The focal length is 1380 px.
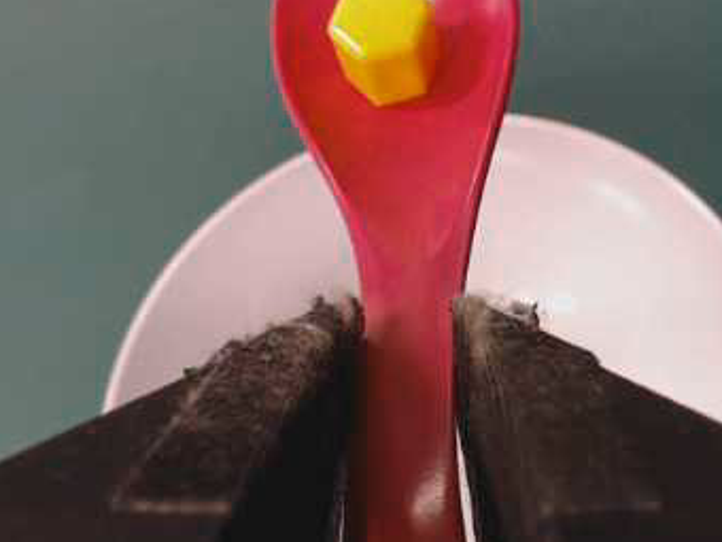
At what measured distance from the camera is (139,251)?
0.42 m

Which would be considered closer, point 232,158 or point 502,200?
point 502,200

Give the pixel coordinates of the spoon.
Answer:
(404, 160)

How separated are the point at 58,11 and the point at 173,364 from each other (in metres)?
0.20

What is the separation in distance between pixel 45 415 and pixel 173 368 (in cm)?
8.7

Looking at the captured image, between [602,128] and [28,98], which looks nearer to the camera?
[602,128]

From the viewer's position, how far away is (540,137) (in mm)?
335

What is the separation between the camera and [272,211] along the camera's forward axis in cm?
34.7

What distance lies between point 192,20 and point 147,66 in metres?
0.02

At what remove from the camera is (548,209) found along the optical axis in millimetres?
352

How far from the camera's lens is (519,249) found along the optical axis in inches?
14.41

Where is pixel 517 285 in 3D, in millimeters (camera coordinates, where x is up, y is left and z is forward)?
(-4, -42, 371)

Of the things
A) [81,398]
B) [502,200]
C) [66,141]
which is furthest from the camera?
[66,141]

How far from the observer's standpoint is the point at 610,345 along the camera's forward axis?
0.35m

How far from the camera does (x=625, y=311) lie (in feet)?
1.14

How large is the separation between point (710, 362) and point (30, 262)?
8.63 inches

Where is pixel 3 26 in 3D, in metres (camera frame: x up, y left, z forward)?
(0.085, 0.125, 0.490)

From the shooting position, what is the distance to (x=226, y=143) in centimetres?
43.8
